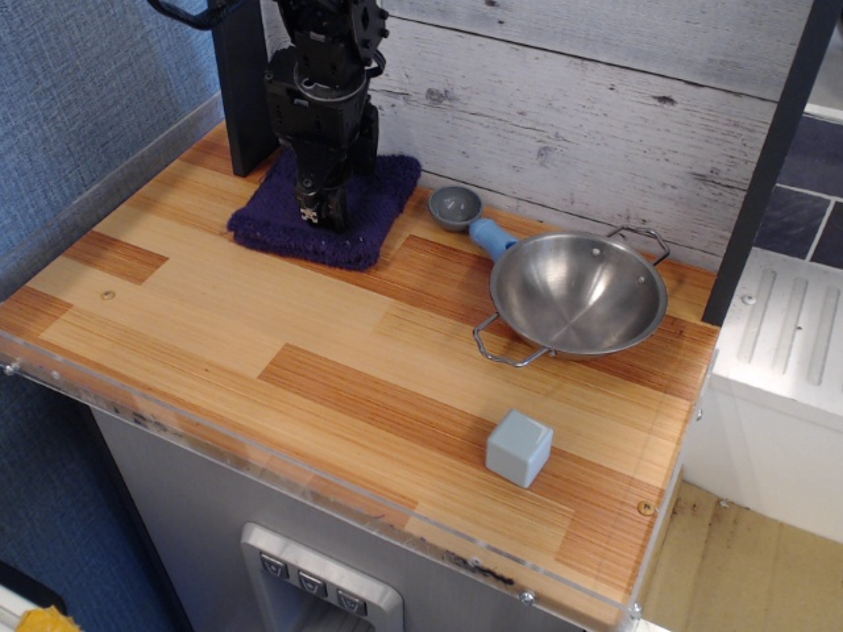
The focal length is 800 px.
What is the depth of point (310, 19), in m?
0.418
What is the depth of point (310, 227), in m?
0.506
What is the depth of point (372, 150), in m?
0.527
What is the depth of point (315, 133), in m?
0.469
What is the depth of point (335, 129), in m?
0.462
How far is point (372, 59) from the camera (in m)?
0.435
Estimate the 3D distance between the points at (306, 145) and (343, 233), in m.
0.059
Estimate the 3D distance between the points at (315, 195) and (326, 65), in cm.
7.2
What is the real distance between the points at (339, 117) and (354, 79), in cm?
2.3
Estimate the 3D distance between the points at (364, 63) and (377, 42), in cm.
1.4
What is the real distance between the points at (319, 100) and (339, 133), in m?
0.029
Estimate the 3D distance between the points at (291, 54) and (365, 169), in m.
0.106
